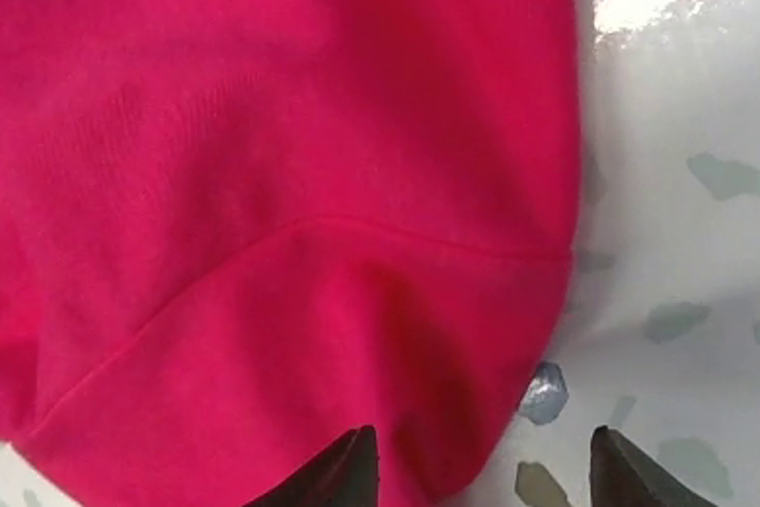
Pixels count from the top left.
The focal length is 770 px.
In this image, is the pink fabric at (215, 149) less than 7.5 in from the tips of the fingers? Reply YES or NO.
YES.

